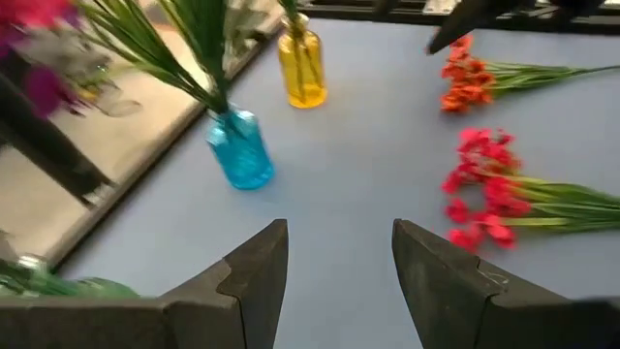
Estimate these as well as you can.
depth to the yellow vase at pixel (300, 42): 16.9 inches.
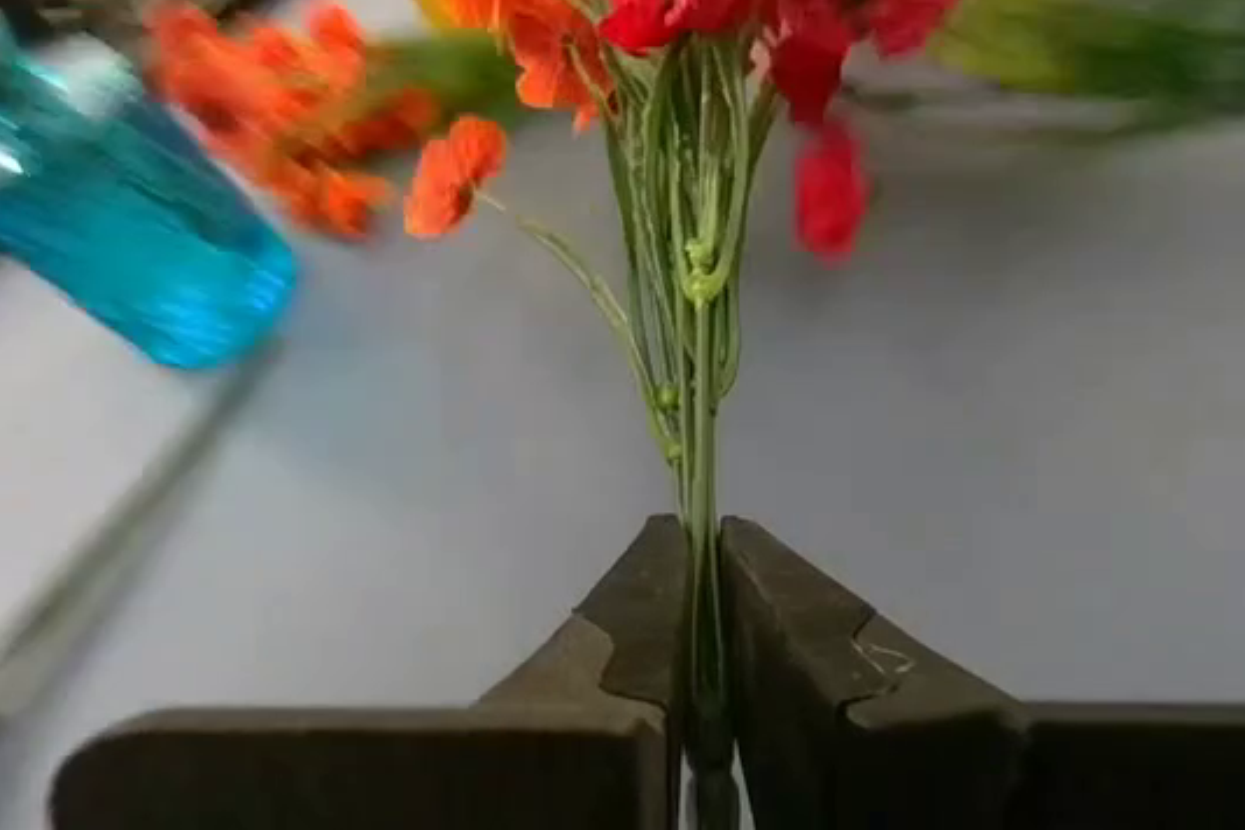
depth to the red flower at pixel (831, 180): 6.9 inches.
